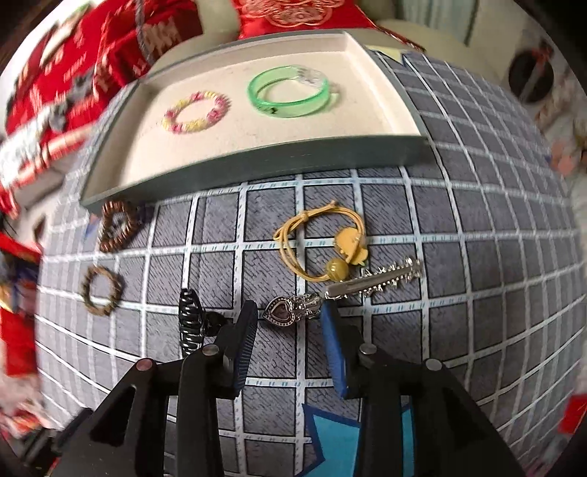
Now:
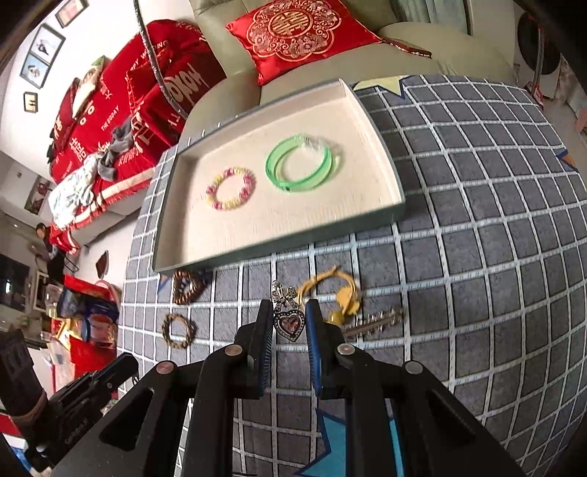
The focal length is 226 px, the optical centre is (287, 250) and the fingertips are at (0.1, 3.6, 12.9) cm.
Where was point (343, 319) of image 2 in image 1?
[348, 270]
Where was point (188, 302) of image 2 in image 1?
[116, 249]
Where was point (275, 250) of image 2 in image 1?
[247, 178]
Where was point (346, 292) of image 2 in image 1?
[350, 235]
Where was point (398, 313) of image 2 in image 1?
[415, 265]
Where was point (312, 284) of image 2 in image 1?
[300, 221]
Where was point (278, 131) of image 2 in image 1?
[264, 66]
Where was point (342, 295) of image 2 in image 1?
[344, 238]
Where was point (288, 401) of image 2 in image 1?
[262, 394]
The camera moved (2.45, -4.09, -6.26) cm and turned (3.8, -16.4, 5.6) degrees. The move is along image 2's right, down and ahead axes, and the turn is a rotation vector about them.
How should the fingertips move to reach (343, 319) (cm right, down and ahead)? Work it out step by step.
In image 1: (348, 270)
Lens distortion: small
Corrected for the turn = (348, 270) rotated by (-3.8, 16.4, -5.6) degrees = (429, 279)
Shift in x = 429 - 343 = 86 px
Pixels from centre = 429 - 287 = 142 px
Depth = (focal length · move right - pixels from centre · move ahead) / shift = (226 · 2.45 - 142 · (-6.26)) / 86 = (553.7 - (-888.92)) / 86 = 1442.62 / 86 = 16.8 cm
Right of the camera ≈ 4.4 cm
Down from the camera ≈ 5.4 cm
From the fingertips = (right, down, depth) - fingertips = (4.4, 5.4, 16.8) - (0.1, 3.6, 12.9) = (4.3, 1.8, 3.9) cm
Would the fingertips close on that exact spot? no
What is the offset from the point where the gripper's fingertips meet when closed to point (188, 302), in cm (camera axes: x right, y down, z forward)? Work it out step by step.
In image 1: (116, 249)
Lens distortion: too large to triangulate
Depth by eye ≈ 25.4 cm
Right of the camera ≈ -12.2 cm
Down from the camera ≈ 6.4 cm
From the fingertips = (right, down, depth) - fingertips = (-12.2, 6.4, 25.4) - (0.1, 3.6, 12.9) = (-12.3, 2.8, 12.5) cm
Would the fingertips close on that exact spot? no
